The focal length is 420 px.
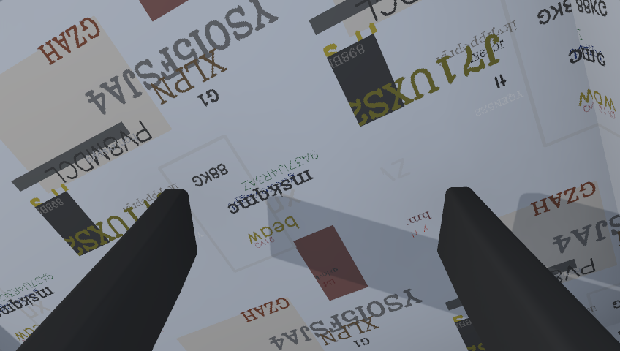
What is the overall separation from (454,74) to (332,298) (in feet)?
0.28

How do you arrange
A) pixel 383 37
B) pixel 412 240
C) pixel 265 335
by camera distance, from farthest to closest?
pixel 265 335 → pixel 412 240 → pixel 383 37

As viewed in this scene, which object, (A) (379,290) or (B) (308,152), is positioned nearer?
(B) (308,152)

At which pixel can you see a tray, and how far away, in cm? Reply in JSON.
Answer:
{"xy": [308, 157], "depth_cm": 12.2}

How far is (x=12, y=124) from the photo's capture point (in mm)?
121

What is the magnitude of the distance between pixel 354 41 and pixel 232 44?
3.2 centimetres

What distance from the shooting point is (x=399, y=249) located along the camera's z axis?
0.14 metres

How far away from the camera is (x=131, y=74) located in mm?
113

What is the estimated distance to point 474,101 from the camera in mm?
113

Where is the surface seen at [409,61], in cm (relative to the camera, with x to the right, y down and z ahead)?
(2.6, -3.0, 10.9)

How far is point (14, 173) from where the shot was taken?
0.13 metres

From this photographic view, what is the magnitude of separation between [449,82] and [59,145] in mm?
113

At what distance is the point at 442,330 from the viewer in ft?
0.49

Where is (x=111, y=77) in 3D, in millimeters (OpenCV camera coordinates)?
(-54, -27, 114)

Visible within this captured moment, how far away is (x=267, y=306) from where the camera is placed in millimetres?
149

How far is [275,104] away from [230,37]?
0.02 m

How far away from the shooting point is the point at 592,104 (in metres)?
0.11

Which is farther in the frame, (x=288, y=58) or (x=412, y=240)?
(x=412, y=240)
